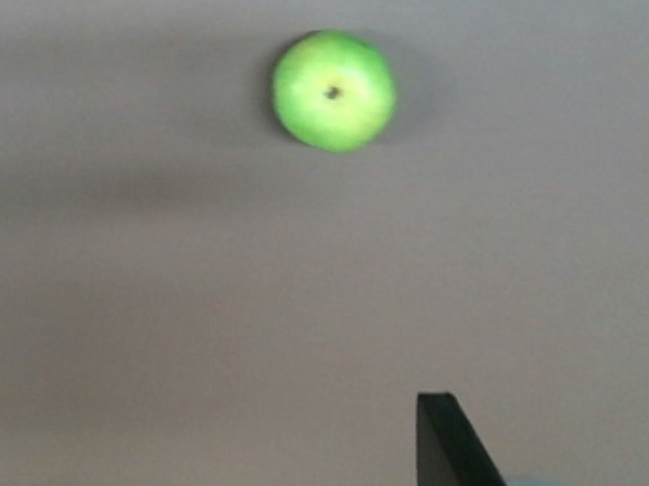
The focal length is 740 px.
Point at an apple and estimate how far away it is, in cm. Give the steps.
Pixel: (334, 90)
Opposite edges: (277, 63), (389, 119)
Span in pixels = √((389 - 277)² + (119 - 63)²) = 125 px
Actual span ≈ 7.9 cm
Depth = focal length × actual span / span in pixels = 740 × 7.9 / 125 = 46.8 cm
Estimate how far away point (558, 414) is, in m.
0.561
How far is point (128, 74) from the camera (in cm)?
52.3
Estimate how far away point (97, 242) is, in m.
0.552
